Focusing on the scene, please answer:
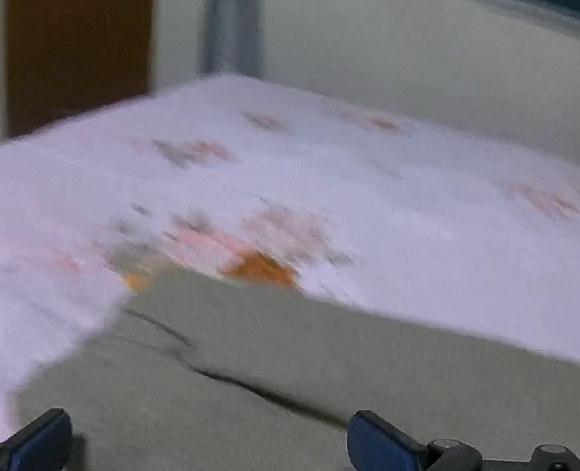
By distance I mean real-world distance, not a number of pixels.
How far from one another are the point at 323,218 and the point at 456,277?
0.485 ft

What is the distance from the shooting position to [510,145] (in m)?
1.087

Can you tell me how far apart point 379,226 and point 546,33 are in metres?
1.501

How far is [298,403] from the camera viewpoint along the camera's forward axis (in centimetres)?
18.1

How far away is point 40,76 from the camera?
1.957 meters

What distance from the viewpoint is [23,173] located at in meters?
0.498

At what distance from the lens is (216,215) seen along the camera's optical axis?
0.461m

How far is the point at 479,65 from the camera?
5.181 feet

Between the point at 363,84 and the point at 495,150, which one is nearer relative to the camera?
the point at 495,150

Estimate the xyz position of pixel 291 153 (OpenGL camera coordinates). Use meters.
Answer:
(0.004, 0.116, -0.693)

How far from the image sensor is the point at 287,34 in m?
1.709

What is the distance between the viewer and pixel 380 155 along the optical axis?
2.470ft

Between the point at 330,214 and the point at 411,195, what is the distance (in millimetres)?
141

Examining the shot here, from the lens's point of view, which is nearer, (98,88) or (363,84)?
(363,84)

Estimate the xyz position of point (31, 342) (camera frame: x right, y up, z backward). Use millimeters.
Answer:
(-147, -59, -249)

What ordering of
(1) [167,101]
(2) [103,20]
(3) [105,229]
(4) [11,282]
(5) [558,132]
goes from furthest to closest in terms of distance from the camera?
(2) [103,20] → (5) [558,132] → (1) [167,101] → (3) [105,229] → (4) [11,282]

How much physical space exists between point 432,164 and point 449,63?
1041 mm
